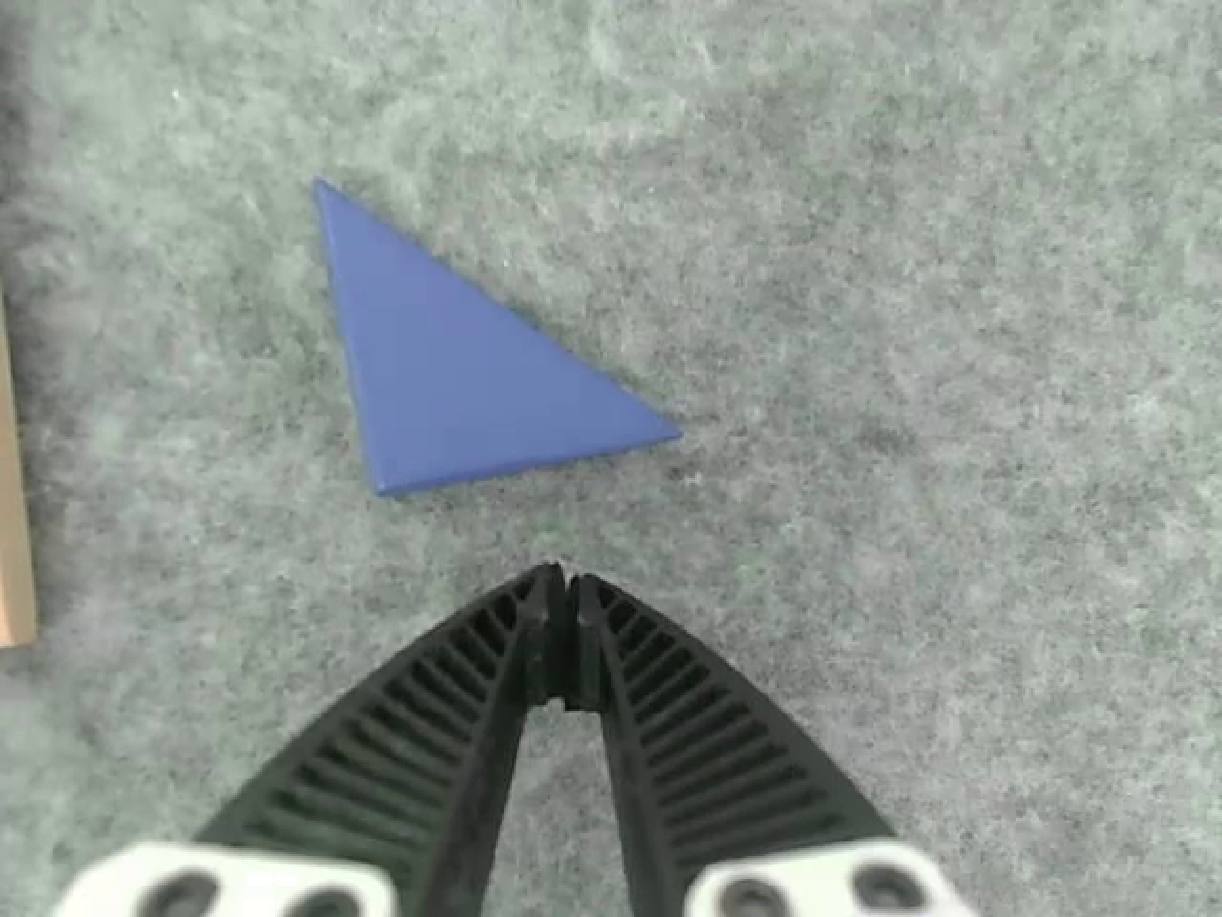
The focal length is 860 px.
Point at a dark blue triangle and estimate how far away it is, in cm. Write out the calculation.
Pixel: (449, 373)
Opposite edges: (374, 486), (500, 304)
Size in pixels = sqrt((500 - 374)^2 + (486 - 304)^2) = 221 px
Actual size ≈ 3.3 cm
Distance = focal length * actual size / size in pixels = 860 * 3.3 / 221 = 12.8 cm
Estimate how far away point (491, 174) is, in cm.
14.1
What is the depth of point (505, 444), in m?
0.128
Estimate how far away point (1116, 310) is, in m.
0.158
